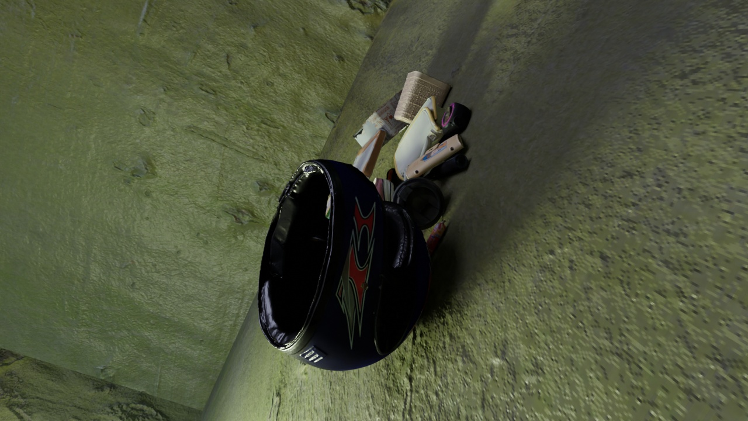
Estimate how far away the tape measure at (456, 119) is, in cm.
102.1
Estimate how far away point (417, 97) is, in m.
1.180
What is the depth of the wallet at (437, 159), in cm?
99.7
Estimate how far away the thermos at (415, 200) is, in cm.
97.8
